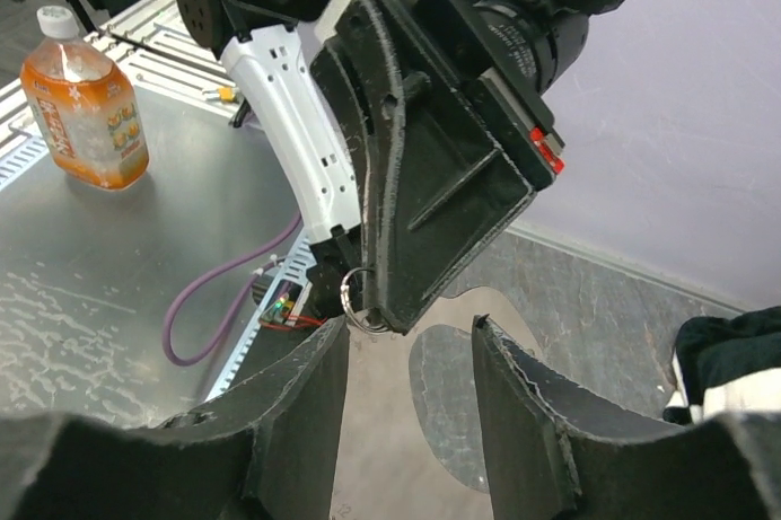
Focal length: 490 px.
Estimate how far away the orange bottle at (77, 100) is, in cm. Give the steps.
Real size: about 10.8 cm
Edges: (35, 119), (127, 78)
Size in pixels = sqrt((127 - 35)^2 + (119 - 78)^2) = 101 px
Distance from the camera = focal length * real size / size in pixels = 490 * 10.8 / 101 = 52.4 cm
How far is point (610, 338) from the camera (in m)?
0.66
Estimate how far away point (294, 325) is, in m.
0.55
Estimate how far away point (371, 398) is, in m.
0.53
